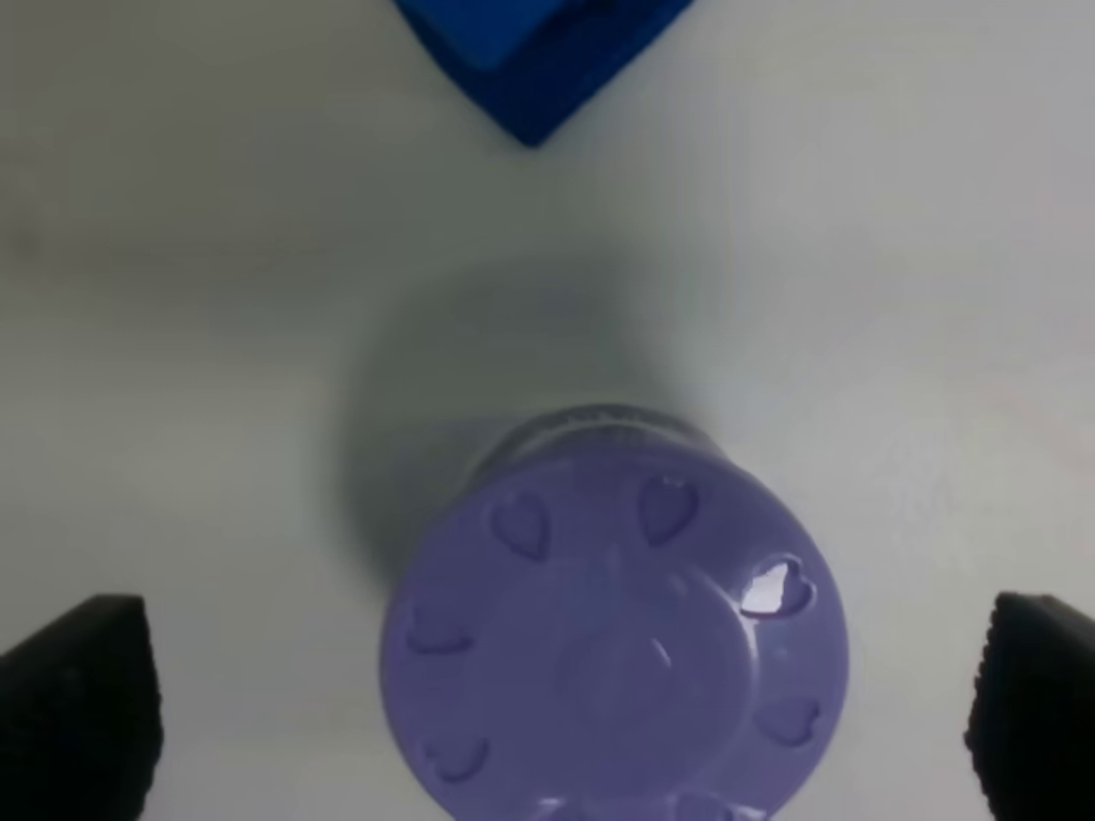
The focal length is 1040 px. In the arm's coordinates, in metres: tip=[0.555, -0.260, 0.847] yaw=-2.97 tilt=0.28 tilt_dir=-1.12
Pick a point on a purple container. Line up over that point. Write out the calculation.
Purple container: pixel (618, 637)
Spot straight below the gripper: (578, 582)
Error right in the image ≈ 0.007 m
Error up in the image ≈ -0.009 m
Image right, in the arm's axes = (cos(yaw), sin(yaw)) = (cos(-2.97), sin(-2.97)) = (-0.985, -0.171)
Image up, in the arm's axes = (-sin(yaw), cos(yaw)) = (0.171, -0.985)
Move = error right × image right + error up × image up = 0.007 × (-0.985, -0.171) + (-0.009) × (0.171, -0.985) = (-0.008, 0.008) m
Goal = tip + move = (0.555, -0.260) + (-0.008, 0.008) = (0.547, -0.252) m
Length of the move = √((-0.008)² + 0.008²) = 0.011 m
Lined up already (within 0.02 m)? 0.011 < 0.02, so yes
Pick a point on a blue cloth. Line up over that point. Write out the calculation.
Blue cloth: pixel (531, 60)
Spot straight below the gripper: (578, 582)
Error right in the image ≈ -0.010 m
Error up in the image ≈ 0.083 m
Image right, in the arm's axes = (cos(yaw), sin(yaw)) = (cos(-2.97), sin(-2.97)) = (-0.985, -0.171)
Image up, in the arm's axes = (-sin(yaw), cos(yaw)) = (0.171, -0.985)
Move = error right × image right + error up × image up = -0.010 × (-0.985, -0.171) + 0.083 × (0.171, -0.985) = (0.024, -0.080) m
Goal = tip + move = (0.555, -0.260) + (0.024, -0.080) = (0.579, -0.340) m
Length of the move = √(0.024² + (-0.080)²) = 0.084 m
Lined up already (within 0.02 m)? 0.084 ≥ 0.02, so no
